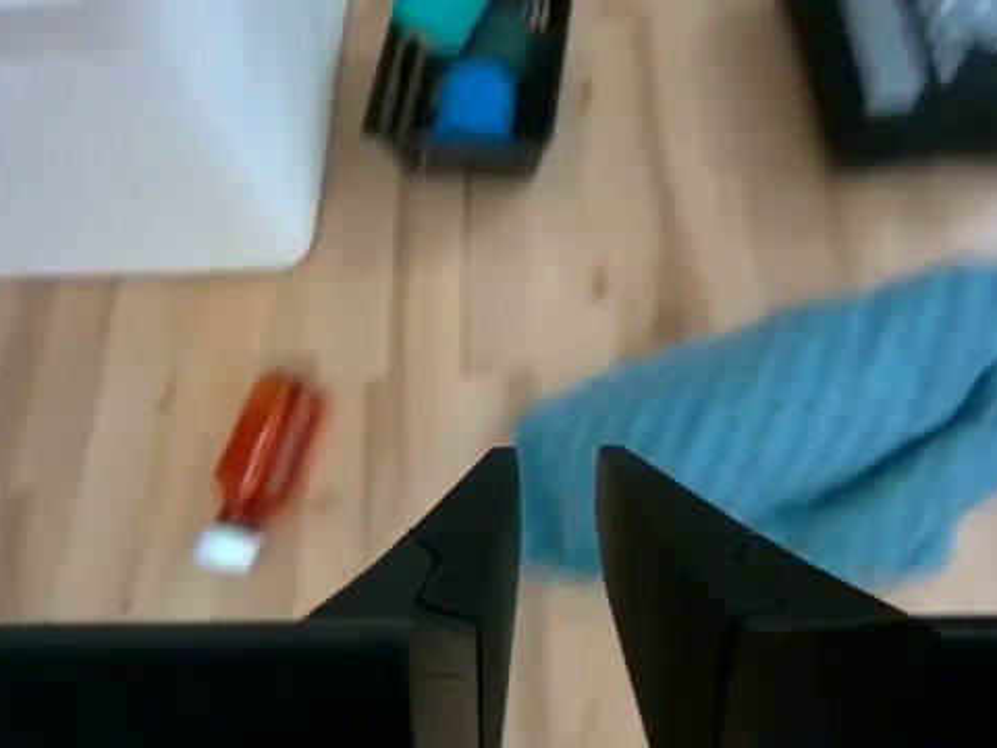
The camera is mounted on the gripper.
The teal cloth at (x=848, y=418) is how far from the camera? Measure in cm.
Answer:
about 29.7 cm
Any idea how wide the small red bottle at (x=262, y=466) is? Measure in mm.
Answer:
about 42 mm
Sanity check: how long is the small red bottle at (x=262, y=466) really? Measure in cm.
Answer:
about 10.6 cm
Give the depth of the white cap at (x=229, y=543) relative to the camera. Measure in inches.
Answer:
about 13.5 in
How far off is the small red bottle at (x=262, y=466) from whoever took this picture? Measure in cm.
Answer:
about 35.7 cm
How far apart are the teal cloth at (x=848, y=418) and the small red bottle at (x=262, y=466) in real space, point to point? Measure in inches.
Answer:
about 11.3 in
